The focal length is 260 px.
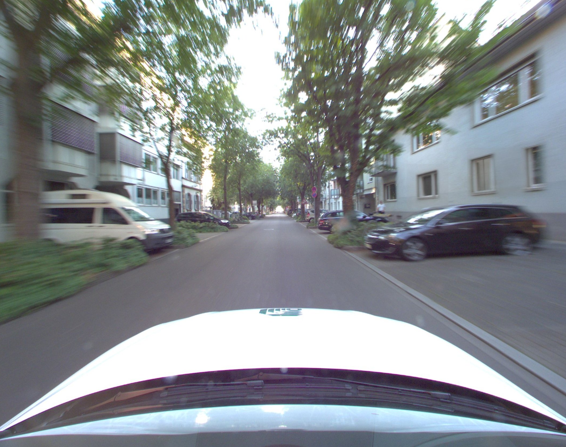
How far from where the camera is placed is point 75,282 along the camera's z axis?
5.22m

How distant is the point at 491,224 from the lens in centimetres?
718

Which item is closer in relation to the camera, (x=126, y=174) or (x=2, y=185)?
(x=2, y=185)

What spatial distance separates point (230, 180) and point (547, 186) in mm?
30727

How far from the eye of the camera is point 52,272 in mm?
4865

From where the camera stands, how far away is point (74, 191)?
935 cm

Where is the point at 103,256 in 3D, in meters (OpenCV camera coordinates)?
(-4.66, 0.82, 6.67)

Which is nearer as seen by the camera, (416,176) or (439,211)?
(439,211)

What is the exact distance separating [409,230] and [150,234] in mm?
8484

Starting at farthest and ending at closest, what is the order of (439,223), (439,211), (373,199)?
(373,199), (439,211), (439,223)

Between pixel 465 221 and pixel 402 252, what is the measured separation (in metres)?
1.92

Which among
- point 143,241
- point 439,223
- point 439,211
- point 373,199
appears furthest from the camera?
point 373,199

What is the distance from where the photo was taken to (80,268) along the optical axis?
18.5ft

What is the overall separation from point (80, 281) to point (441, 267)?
26.2ft

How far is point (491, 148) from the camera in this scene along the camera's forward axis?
11038 mm

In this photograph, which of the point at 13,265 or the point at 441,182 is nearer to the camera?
the point at 13,265

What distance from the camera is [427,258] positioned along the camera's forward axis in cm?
750

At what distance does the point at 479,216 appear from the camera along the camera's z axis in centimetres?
735

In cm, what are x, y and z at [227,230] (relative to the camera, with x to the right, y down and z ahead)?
(-446, 49, 2076)

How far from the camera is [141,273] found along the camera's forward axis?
682 centimetres

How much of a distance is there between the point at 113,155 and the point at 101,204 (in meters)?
7.62

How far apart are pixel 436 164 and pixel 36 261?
1738 centimetres

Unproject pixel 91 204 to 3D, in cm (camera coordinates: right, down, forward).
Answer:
(-690, -70, 918)
